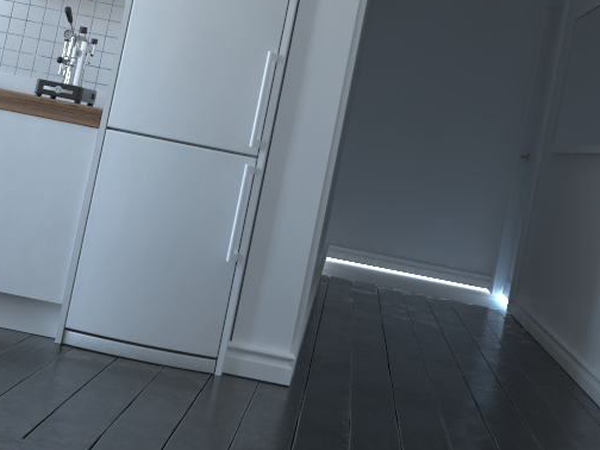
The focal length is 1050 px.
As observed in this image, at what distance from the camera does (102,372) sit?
12.2 feet

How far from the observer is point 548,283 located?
641 cm

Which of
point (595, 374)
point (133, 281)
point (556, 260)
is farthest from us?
point (556, 260)

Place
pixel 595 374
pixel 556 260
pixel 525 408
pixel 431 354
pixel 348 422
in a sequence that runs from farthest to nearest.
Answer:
pixel 556 260
pixel 431 354
pixel 595 374
pixel 525 408
pixel 348 422

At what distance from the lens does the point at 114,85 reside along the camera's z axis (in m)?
3.93

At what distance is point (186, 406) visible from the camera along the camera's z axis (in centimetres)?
348

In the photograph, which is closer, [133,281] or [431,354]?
[133,281]

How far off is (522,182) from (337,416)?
500cm

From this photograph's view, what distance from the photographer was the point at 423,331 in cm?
591

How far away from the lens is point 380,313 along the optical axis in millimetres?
6281

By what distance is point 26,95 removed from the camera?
3.94 m

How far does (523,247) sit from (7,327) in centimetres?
430

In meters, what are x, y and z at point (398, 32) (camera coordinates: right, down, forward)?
(0.82, -1.61, 8.67)

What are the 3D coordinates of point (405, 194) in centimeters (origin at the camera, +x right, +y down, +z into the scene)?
(88, -26, 876)

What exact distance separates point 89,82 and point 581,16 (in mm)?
3506

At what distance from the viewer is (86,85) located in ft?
15.2

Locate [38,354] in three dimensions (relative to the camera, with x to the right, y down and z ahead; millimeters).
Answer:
(-908, 442, 3788)

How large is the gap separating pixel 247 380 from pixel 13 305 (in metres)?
0.93

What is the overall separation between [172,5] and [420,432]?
5.83 ft

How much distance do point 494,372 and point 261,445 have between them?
2171mm

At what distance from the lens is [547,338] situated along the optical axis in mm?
6084

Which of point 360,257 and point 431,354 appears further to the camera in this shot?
point 360,257

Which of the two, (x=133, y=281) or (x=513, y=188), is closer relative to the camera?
(x=133, y=281)
